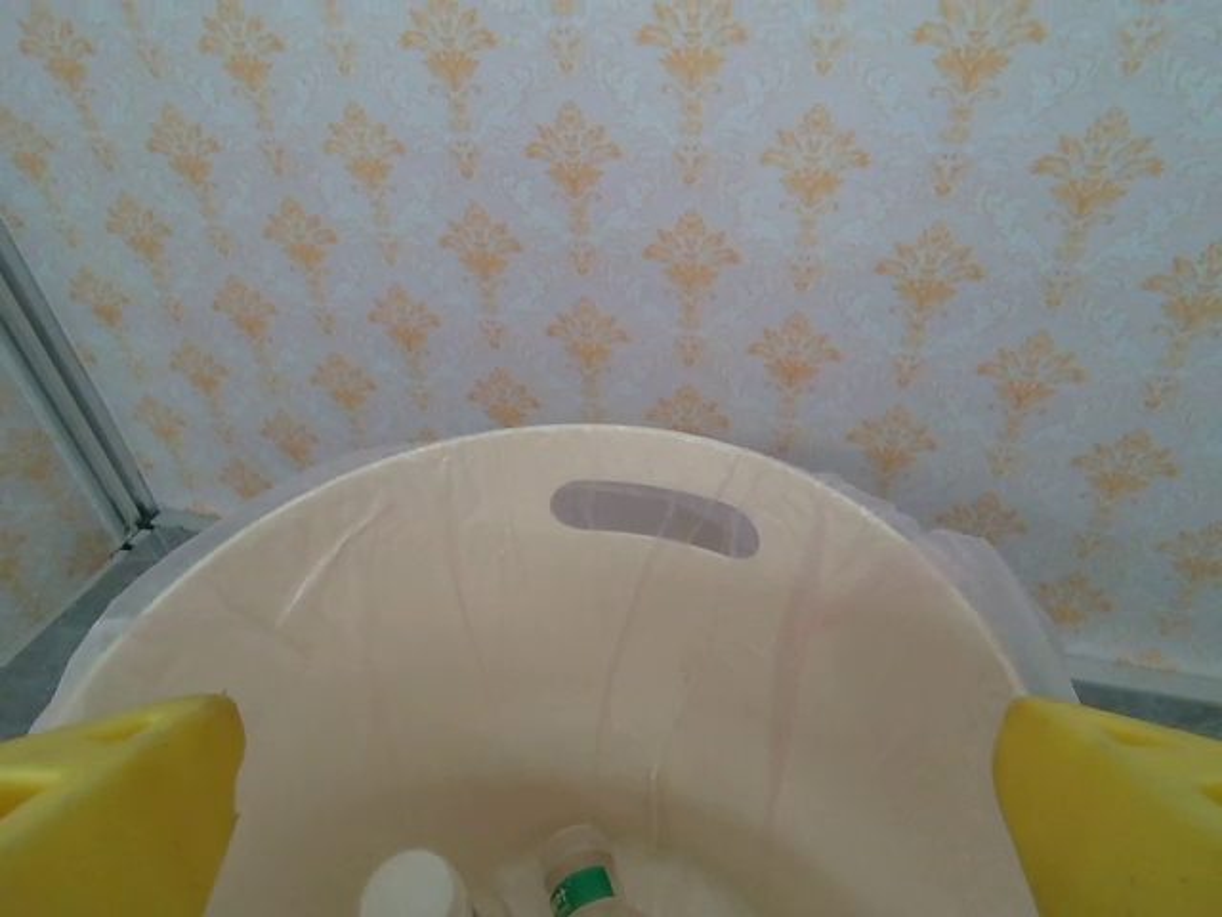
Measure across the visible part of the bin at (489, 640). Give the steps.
Real size ~ 26.5 cm
Opposite edges: (67, 671), (1062, 671)
Apparent size = 1062 - 67 = 995 px
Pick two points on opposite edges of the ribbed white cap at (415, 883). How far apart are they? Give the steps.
Real size ~ 3.7 cm
Opposite edges: (367, 883), (463, 883)
Apparent size = 463 - 367 = 96 px
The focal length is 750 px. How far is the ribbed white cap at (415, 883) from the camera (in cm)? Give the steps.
Depth = focal length * real size / apparent size = 750 * 3.7 / 96 = 28.9 cm
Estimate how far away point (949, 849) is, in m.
0.213
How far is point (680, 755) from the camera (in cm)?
39.1
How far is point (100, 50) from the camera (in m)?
0.489
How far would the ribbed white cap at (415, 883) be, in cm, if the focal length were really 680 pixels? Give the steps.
Depth = focal length * real size / apparent size = 680 * 3.7 / 96 = 26.2 cm
